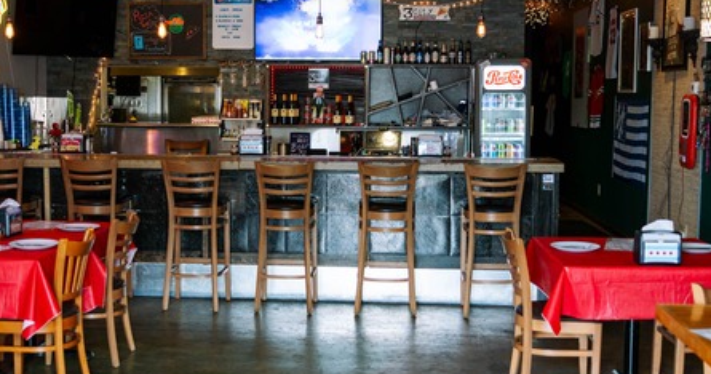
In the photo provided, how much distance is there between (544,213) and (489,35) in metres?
3.89

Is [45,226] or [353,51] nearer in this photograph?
[45,226]

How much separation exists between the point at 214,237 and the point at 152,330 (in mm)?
998

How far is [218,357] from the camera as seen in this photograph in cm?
611

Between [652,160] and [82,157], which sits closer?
[82,157]

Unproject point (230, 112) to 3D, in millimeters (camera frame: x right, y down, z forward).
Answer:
(-1473, -877, 11388)

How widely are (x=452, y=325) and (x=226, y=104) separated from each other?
521 cm

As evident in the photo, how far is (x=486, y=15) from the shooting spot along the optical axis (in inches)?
448

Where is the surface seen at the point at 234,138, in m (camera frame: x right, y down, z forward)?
(-1.43, -0.57, 11.37)

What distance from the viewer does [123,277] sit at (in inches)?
240

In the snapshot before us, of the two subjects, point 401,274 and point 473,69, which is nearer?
point 401,274

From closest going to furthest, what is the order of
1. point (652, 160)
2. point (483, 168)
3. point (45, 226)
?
point (45, 226) → point (483, 168) → point (652, 160)

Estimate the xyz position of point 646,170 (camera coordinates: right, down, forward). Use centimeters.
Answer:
(315, -18, 1075)

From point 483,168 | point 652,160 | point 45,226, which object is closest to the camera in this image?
point 45,226

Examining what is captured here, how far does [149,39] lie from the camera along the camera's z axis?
37.7ft

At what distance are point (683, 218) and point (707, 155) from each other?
0.88 meters

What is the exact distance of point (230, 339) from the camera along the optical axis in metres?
6.56

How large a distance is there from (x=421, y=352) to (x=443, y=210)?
6.27ft

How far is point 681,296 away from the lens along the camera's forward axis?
16.5 ft

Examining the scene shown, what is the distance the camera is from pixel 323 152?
1094cm

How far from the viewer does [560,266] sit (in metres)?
5.11

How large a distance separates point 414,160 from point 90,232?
10.3 ft

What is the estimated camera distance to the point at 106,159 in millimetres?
7463
